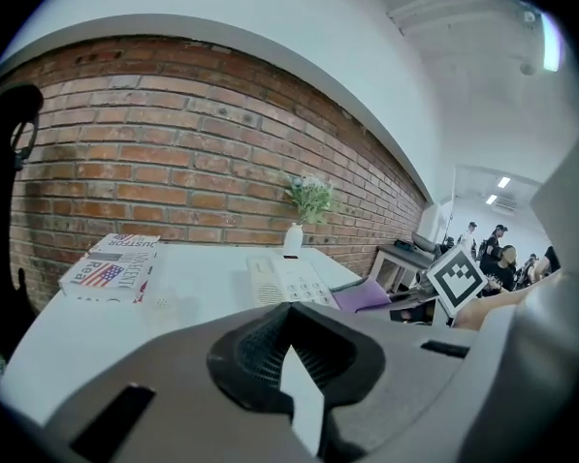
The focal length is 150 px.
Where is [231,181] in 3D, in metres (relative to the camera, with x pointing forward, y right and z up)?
(0.453, -0.193, 0.166)

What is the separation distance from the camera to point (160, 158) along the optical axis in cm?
32.1

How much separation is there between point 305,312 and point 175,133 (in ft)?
1.783

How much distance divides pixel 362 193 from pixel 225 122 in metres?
0.782

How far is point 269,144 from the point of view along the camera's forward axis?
0.476 m

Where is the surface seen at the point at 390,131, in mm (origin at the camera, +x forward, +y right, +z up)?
(591, 531, 528)

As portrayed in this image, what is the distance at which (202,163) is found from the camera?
39.0 centimetres

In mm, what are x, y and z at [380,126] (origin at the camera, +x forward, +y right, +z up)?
(568, 455, 524)

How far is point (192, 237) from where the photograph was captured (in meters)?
0.438

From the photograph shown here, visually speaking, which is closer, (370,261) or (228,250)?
(228,250)

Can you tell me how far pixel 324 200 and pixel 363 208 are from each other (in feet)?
1.625

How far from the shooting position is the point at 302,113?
0.494 metres

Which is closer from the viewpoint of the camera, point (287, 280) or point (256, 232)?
point (287, 280)

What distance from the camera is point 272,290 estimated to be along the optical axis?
255mm

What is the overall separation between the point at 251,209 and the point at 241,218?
0.163ft

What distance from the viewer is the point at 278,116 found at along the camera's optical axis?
0.457m

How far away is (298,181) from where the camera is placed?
52.6 centimetres

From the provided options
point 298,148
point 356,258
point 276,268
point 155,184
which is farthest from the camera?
point 356,258

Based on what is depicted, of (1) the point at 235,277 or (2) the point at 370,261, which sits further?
(2) the point at 370,261

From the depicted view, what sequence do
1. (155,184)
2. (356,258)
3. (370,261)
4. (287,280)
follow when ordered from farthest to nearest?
(370,261)
(356,258)
(155,184)
(287,280)

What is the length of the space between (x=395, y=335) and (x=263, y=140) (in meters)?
0.569

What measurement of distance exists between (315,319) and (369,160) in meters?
0.974

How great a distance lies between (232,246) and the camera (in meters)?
0.517
